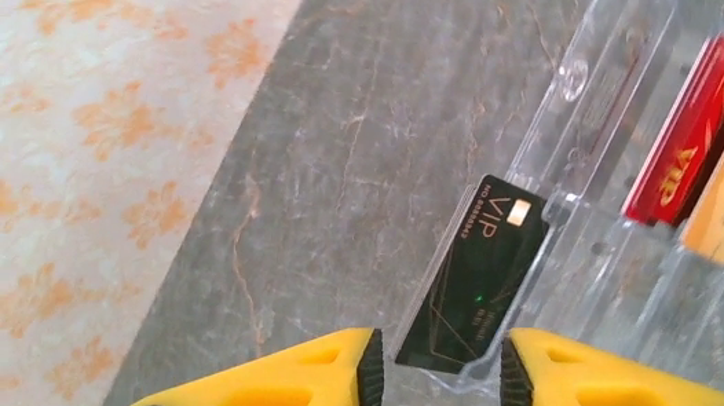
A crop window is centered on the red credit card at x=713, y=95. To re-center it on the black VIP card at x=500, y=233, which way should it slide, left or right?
left
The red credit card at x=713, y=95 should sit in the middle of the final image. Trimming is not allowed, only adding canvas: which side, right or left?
right
